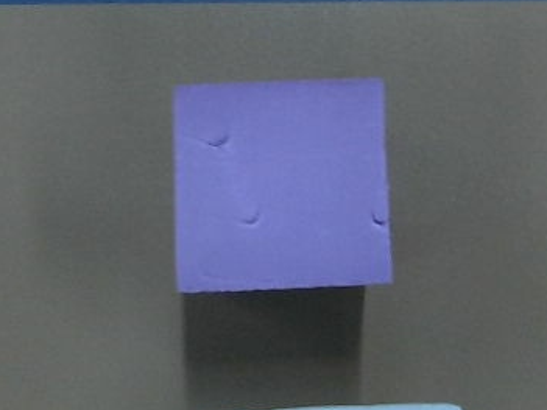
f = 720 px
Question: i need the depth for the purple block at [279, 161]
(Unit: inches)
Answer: Its depth is about 8.1in.

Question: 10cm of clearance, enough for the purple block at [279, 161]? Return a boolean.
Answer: true

